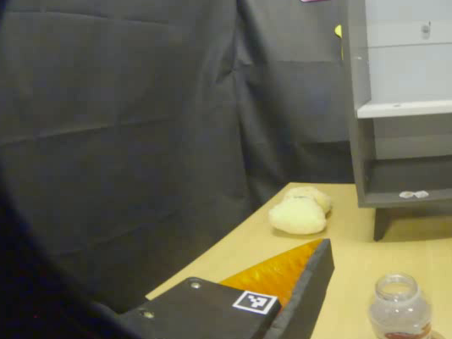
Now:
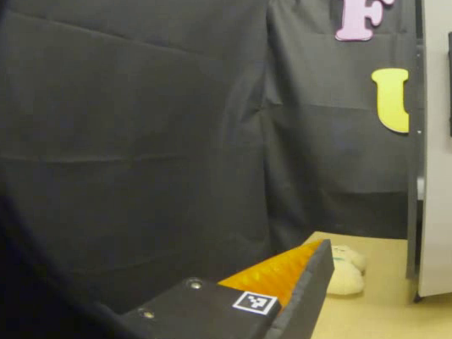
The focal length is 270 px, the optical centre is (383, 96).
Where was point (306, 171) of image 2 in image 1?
[280, 126]
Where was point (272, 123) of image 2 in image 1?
[244, 82]
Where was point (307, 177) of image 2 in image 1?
[281, 132]
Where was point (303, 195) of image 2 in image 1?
[277, 148]
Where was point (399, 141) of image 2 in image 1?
hidden
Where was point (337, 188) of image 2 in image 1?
[309, 140]
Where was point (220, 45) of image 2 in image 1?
[192, 15]
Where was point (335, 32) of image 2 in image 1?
out of view
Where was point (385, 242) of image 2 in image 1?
[355, 186]
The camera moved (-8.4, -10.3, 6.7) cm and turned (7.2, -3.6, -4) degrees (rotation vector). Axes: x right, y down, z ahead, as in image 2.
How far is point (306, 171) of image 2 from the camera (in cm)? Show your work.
In image 1: (280, 126)
Lens distortion: too large to triangulate
Depth: about 115.9 cm
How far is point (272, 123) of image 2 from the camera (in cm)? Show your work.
In image 1: (244, 82)
Lens distortion: too large to triangulate
Depth: about 119.7 cm
